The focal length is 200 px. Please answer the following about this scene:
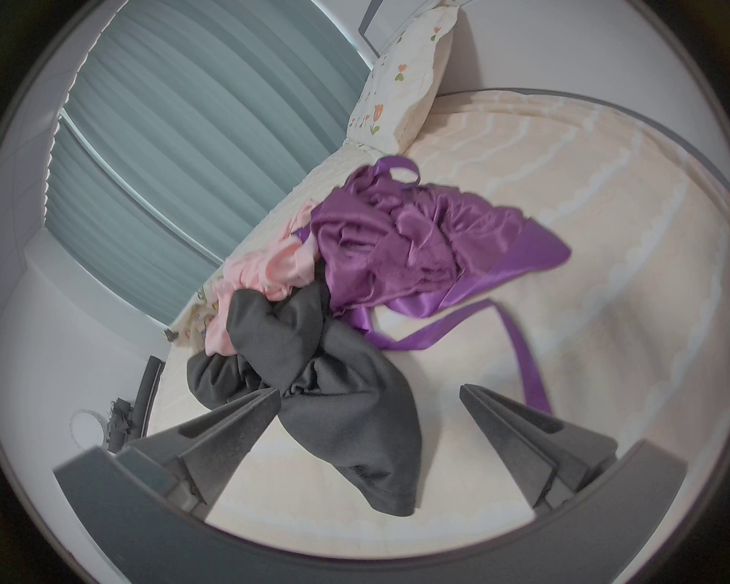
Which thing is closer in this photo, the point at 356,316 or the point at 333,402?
the point at 333,402

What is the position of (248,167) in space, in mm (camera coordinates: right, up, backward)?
(-780, 837, -1066)

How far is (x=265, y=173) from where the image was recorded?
1.124 m

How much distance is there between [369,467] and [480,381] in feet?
0.286

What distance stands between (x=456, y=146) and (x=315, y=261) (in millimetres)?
308

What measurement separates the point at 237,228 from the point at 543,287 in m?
1.755

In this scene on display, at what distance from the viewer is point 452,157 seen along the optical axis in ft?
0.834

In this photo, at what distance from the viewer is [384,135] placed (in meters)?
0.368

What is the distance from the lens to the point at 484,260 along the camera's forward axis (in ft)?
0.421

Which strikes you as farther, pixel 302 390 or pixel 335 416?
pixel 302 390

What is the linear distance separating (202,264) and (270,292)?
6.281 ft

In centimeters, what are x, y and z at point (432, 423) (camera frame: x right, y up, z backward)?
(4.2, -8.2, -10.6)

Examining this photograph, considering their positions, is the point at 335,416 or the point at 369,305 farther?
the point at 369,305

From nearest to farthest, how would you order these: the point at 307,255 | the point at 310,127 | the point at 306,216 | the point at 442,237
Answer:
1. the point at 442,237
2. the point at 307,255
3. the point at 306,216
4. the point at 310,127

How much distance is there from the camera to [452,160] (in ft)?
0.817

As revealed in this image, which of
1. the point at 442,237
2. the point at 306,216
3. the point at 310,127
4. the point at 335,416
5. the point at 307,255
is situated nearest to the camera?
the point at 335,416

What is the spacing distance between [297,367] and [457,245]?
167 millimetres

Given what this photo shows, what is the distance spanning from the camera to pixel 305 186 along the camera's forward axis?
778 mm

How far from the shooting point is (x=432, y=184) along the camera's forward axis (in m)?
0.202

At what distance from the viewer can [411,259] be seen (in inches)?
6.44

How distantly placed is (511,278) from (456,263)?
4.2 centimetres

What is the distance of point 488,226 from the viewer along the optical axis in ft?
0.439

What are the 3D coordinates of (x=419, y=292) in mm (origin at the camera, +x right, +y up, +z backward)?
(45, 0, -157)
